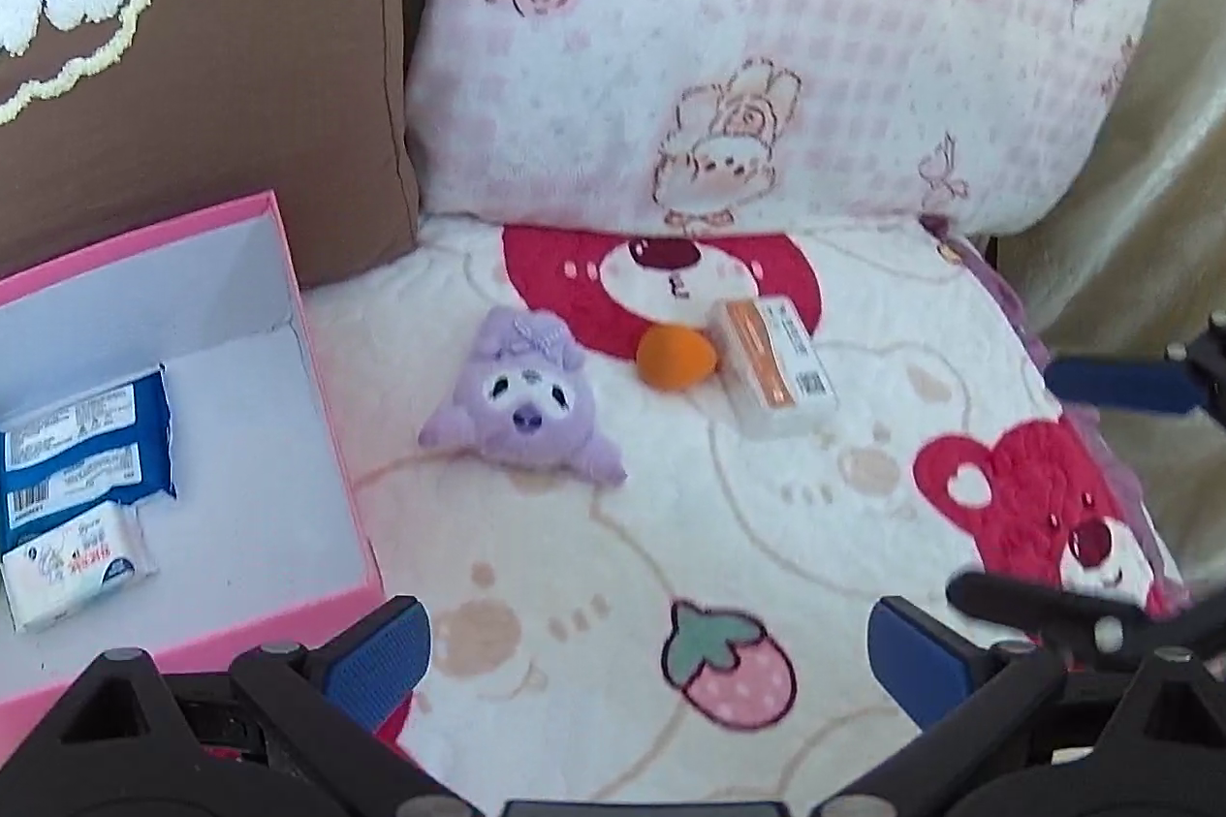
Suppose the blue packet at (87, 443) leans over sideways onto the orange egg-shaped sponge. Which side of the blue packet at (87, 443) should be propped, right or left, camera's view? -> Right.
If the orange egg-shaped sponge and the blue packet at (87, 443) were swept leftward together in the camera's view, which of the orange egg-shaped sponge or the blue packet at (87, 443) would be at the back, liable to be bumped from behind? -> The orange egg-shaped sponge.
If a printed copy of the photo were rotated by 180 degrees twice, where would the white tissue pack be, right or left? -> Left.
If the two objects were actually the same size, which would look smaller in the image, the white tissue pack or the orange egg-shaped sponge? -> The orange egg-shaped sponge.
Scanning the photo from its left edge to its right, does the centre come after or before the white tissue pack? -> After.
Suppose a depth sensor read the orange egg-shaped sponge as exactly as far away as the white tissue pack, and the reading for the white tissue pack was accurate. Was the reading for the orange egg-shaped sponge too high or too low? -> Too low.
